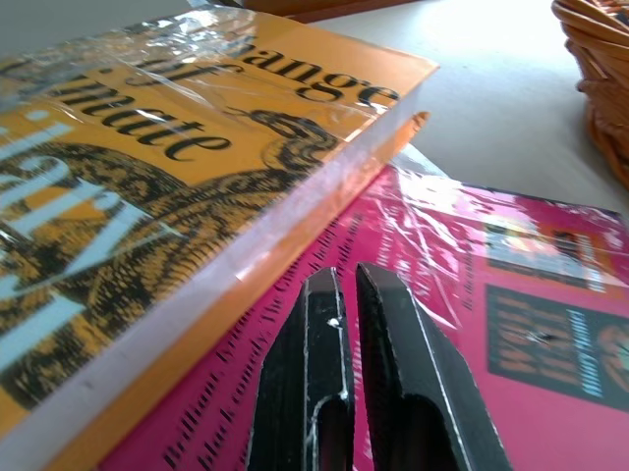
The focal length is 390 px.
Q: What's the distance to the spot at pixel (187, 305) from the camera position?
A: 94 mm
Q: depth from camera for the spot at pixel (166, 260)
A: 93 mm
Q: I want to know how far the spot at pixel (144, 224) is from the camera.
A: 102 mm
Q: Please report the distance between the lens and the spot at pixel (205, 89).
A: 159 mm
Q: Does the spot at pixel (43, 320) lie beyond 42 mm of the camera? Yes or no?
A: yes
